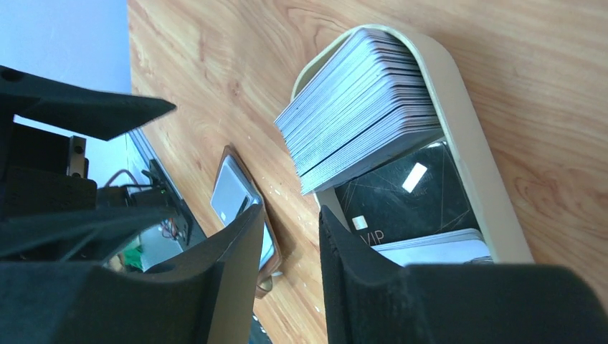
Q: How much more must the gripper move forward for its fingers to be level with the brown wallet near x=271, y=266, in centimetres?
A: 4.8 cm
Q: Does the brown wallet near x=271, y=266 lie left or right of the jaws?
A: left
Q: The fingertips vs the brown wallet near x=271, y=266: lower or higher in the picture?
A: higher
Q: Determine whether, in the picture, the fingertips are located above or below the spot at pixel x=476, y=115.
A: below
